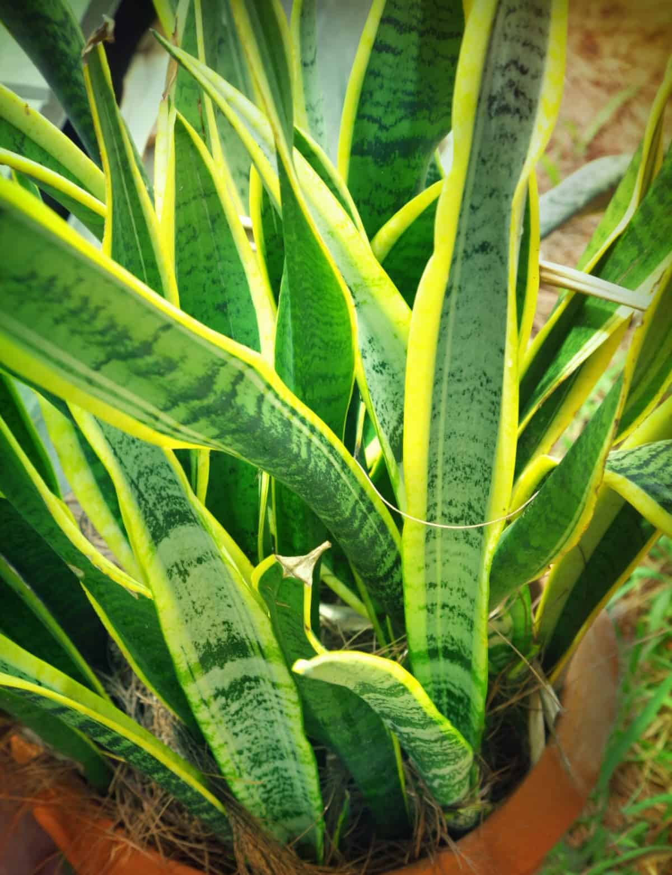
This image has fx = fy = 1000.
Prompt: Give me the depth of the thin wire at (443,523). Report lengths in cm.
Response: 54.7 centimeters.

